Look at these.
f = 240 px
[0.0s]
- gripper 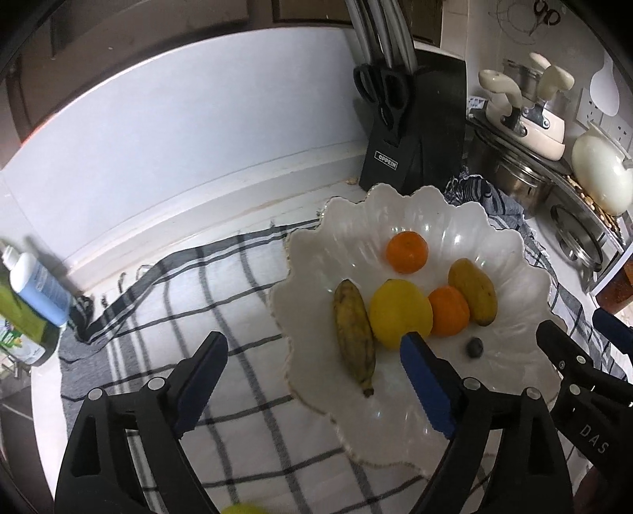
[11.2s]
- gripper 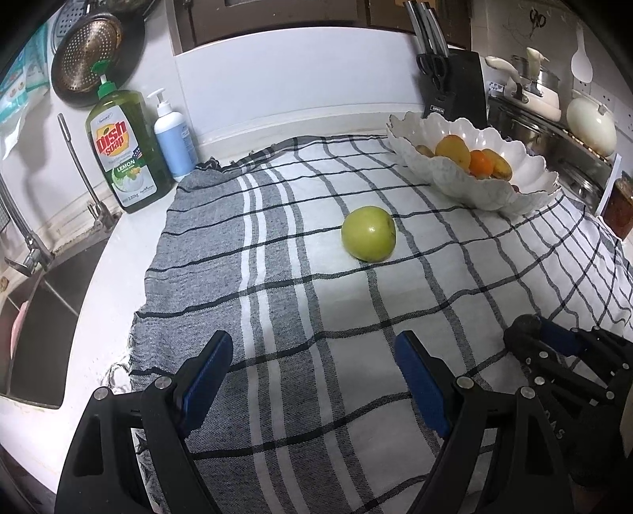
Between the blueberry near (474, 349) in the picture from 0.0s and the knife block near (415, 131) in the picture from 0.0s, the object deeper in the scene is the knife block.
